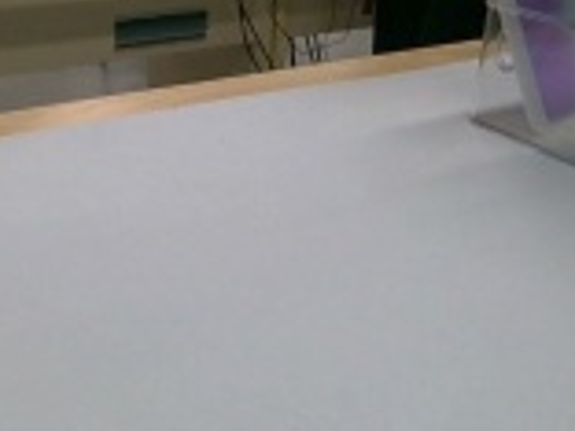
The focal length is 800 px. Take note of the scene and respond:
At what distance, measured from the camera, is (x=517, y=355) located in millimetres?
292

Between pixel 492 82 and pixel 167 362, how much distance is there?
311mm

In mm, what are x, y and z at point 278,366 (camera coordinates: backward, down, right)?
(-273, 51, -4)

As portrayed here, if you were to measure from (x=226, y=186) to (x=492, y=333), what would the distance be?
5.96 inches

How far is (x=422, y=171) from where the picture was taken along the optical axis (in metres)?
0.435

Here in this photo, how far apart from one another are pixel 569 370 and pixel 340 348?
2.95 inches

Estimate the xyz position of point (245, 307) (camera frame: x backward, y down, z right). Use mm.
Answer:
(-303, 34, -17)

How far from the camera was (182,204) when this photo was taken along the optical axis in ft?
1.240

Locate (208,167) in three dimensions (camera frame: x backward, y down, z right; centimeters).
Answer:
(-41.9, -2.5, -4.3)

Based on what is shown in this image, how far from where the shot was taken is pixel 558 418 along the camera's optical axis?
0.263 meters

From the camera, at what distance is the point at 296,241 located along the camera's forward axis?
354 mm

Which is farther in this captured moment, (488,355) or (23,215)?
(23,215)

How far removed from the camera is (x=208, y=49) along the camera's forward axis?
1745mm

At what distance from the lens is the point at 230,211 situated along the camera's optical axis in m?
0.374

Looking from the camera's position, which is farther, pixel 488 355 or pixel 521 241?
pixel 521 241

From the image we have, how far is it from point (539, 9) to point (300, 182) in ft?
0.578

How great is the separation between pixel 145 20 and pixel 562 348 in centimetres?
142.7

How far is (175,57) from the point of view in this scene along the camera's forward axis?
1.757 metres

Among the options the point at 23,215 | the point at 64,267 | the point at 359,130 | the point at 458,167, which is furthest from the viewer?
the point at 359,130

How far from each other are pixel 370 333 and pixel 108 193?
6.07 inches

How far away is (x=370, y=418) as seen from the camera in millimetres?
253

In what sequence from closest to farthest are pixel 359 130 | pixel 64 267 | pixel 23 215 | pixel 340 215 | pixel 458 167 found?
pixel 64 267 → pixel 23 215 → pixel 340 215 → pixel 458 167 → pixel 359 130
